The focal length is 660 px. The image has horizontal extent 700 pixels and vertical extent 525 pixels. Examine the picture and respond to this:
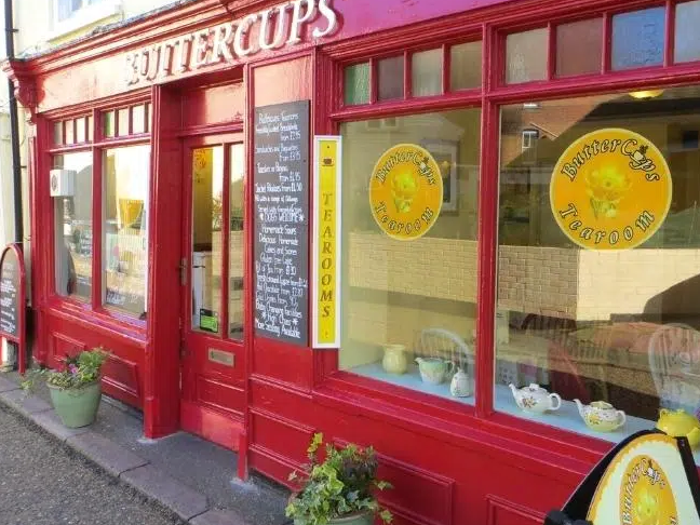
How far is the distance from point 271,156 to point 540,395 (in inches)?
84.9

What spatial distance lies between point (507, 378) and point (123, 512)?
2.49 meters

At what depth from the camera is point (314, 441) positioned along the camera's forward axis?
11.6 ft

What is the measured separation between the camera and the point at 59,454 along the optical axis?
5060 millimetres

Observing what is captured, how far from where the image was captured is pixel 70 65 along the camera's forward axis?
6316 millimetres

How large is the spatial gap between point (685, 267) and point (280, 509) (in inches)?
106

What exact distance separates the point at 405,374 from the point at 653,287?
1.51 meters

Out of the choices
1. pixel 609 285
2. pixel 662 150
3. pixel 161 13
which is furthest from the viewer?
pixel 161 13

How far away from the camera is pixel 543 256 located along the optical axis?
373cm

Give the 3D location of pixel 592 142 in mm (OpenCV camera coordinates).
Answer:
(1146, -569, 3086)

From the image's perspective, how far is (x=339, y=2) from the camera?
12.4 feet

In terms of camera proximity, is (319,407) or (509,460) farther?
(319,407)

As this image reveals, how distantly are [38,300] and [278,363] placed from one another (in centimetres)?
422

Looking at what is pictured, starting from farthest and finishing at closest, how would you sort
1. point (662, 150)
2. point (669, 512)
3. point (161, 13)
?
point (161, 13)
point (662, 150)
point (669, 512)

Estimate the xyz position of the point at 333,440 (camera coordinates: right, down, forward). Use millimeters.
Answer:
(-98, 1047, 3918)

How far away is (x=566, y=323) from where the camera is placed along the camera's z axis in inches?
157

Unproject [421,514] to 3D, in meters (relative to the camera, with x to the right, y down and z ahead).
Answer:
(0.38, 1.33, 3.50)

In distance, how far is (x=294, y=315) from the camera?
13.4ft

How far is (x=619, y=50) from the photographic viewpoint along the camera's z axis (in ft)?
9.33

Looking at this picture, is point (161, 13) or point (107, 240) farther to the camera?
point (107, 240)

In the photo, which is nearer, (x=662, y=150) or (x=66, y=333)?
(x=662, y=150)

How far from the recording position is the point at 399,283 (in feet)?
14.9

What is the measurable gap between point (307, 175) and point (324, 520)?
193 centimetres
